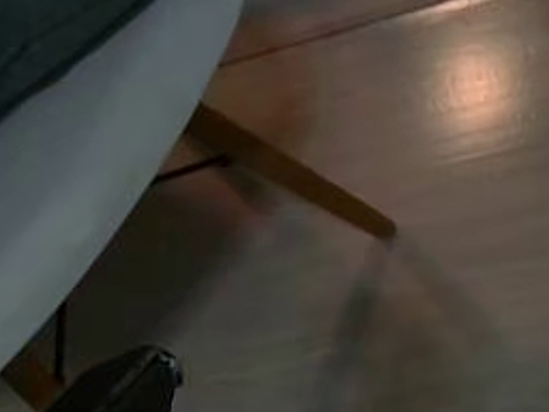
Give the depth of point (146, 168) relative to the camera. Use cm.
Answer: 48.7 cm
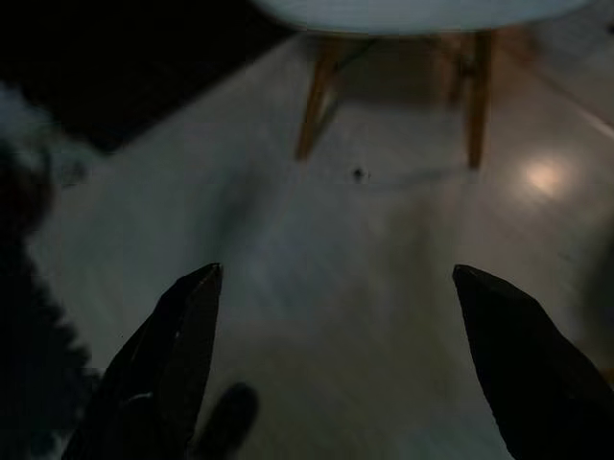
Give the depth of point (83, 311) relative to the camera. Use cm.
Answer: 80.2 cm
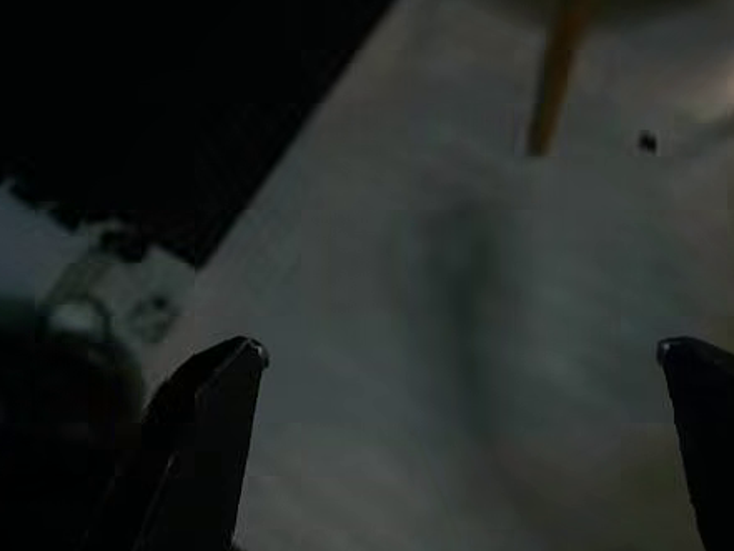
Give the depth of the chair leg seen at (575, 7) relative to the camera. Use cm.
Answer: 65.9 cm
